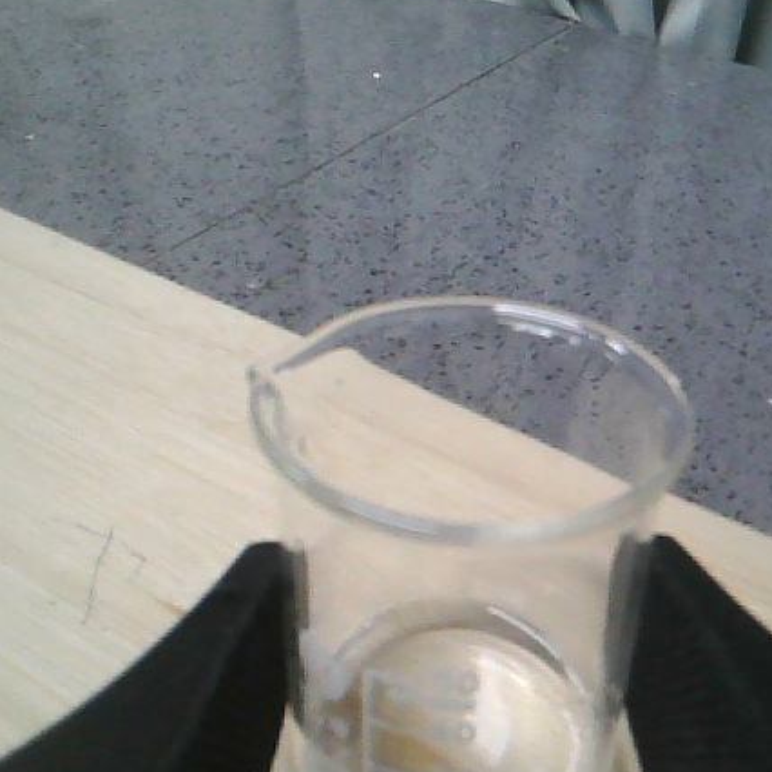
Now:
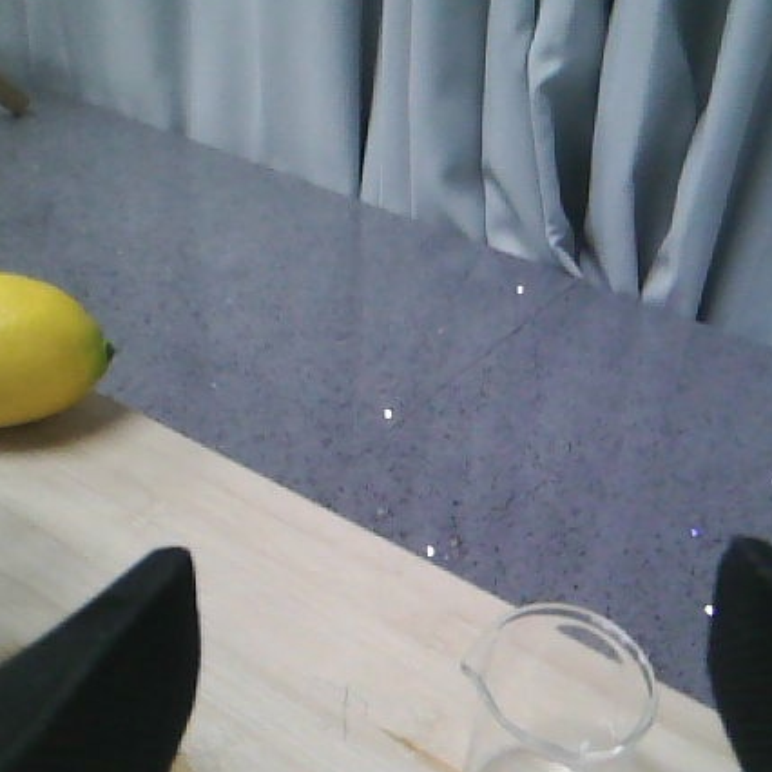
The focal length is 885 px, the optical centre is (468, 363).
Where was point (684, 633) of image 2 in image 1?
[734, 435]
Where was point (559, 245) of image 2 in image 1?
out of view
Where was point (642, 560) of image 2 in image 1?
[663, 339]
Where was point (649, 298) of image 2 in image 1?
[670, 36]
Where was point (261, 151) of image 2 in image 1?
out of view
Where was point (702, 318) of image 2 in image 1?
[742, 59]
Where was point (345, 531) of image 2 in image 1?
[166, 296]
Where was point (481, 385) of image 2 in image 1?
[428, 134]
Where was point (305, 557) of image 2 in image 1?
[87, 332]
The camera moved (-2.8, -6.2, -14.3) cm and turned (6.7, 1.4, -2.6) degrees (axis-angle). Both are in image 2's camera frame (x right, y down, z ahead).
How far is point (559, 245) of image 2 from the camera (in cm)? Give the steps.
In image 1: out of view, so can't triangulate
Depth by eye: about 63.6 cm
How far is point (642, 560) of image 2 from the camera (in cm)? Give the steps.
In image 1: (663, 339)
Lens distortion: small
With the camera's turn undone = (663, 339) rotated by (-6.7, -1.4, 2.6) degrees = (640, 451)
Parallax in y = 451 - 560 = -109 px
Pixels from centre = 451 - 363 = 88 px
Depth = (focal length * move down - pixels from centre * move ahead) / parallax = (885 * (-6.2) - 88 * (-14.3)) / (-109) = (-5487 - (-1258.4)) / (-109) = -4228.6 / (-109) = 38.8 cm
